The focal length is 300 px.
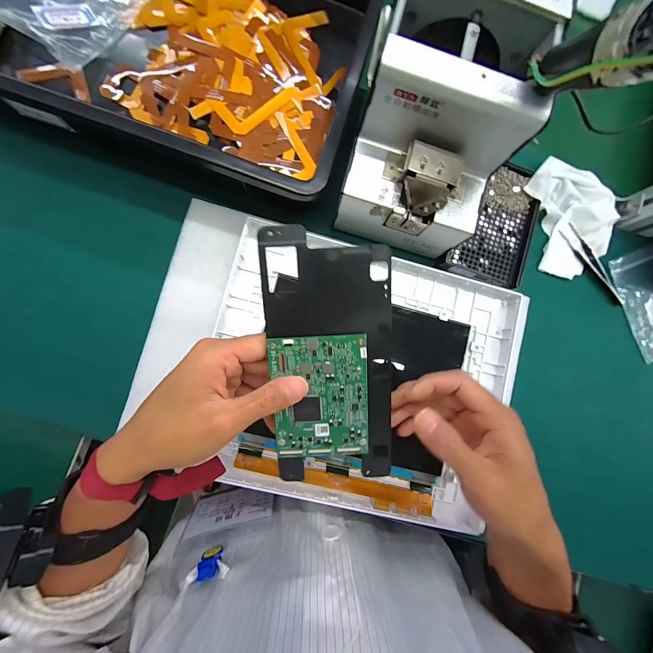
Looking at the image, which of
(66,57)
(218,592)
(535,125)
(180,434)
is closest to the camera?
(180,434)

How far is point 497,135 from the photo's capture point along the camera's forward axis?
229 mm

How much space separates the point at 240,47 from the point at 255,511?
0.49 metres

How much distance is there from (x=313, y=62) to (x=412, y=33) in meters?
0.14

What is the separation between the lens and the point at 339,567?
0.800 feet

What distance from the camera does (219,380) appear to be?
0.20 m

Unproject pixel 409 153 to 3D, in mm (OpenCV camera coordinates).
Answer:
(67, -139, 239)

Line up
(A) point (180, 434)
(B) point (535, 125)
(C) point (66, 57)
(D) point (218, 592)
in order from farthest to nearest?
(C) point (66, 57) → (D) point (218, 592) → (B) point (535, 125) → (A) point (180, 434)

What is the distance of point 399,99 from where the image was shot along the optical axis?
0.702ft

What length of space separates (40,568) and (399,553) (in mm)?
282

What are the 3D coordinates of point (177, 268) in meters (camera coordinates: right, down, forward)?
(-0.151, -0.059, 0.301)

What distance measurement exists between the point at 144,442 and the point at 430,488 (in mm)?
271

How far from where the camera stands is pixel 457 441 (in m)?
0.20

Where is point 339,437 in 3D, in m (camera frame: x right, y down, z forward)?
(0.010, 0.084, 0.225)

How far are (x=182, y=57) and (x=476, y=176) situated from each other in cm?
32.5

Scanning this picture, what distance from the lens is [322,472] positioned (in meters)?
0.30

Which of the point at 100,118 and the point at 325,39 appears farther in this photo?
the point at 325,39

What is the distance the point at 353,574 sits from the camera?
0.789ft

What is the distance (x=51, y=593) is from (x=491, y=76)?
0.47 m

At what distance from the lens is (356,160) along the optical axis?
0.26 m

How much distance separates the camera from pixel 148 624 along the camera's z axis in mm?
212

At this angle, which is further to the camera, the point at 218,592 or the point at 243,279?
the point at 243,279

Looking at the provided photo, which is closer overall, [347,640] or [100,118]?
[347,640]
